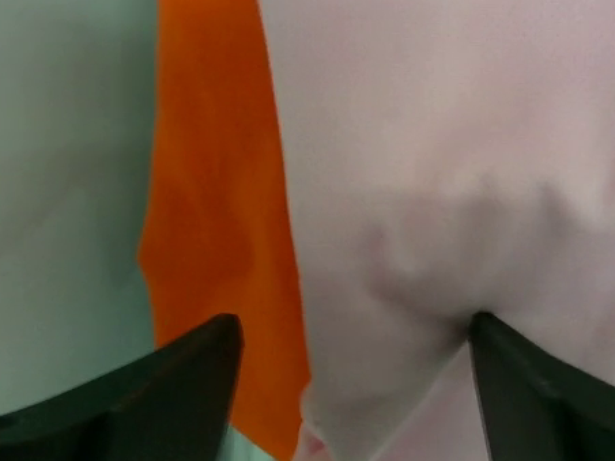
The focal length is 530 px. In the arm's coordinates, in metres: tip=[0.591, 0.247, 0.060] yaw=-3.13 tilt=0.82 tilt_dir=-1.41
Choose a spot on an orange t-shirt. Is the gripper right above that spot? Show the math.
Orange t-shirt: at (215, 178)
Going straight down, the gripper lands at: (354, 325)
Offset right in the picture ≈ -0.043 m
Offset up in the picture ≈ 0.041 m
Picture right, in the arm's axes = (cos(yaw), sin(yaw)) = (cos(-3.13), sin(-3.13)) = (-1.000, -0.012)
Picture up, in the arm's axes = (-sin(yaw), cos(yaw)) = (0.012, -1.000)
Move = offset right × picture right + offset up × picture up = -0.043 × (-1.000, -0.012) + 0.041 × (0.012, -1.000) = (0.043, -0.040) m
Goal = tip + move = (0.591, 0.247) + (0.043, -0.040) = (0.634, 0.207) m
Distance to move = √(0.043² + (-0.040)²) = 0.059 m
Lined up (within 0.02 m)? 0.059 ≥ 0.02, so no
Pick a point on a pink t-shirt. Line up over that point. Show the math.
Pink t-shirt: at (521, 112)
Going straight down, the gripper lands at: (354, 325)
Offset right in the picture ≈ 0.044 m
Offset up in the picture ≈ 0.054 m
Picture right, in the arm's axes = (cos(yaw), sin(yaw)) = (cos(-3.13), sin(-3.13)) = (-1.000, -0.012)
Picture up, in the arm's axes = (-sin(yaw), cos(yaw)) = (0.012, -1.000)
Move = offset right × picture right + offset up × picture up = 0.044 × (-1.000, -0.012) + 0.054 × (0.012, -1.000) = (-0.043, -0.055) m
Goal = tip + move = (0.591, 0.247) + (-0.043, -0.055) = (0.548, 0.192) m
Distance to move = √((-0.043)² + (-0.055)²) = 0.070 m
Lined up before the move (within 0.02 m)? 0.070 ≥ 0.02, so no
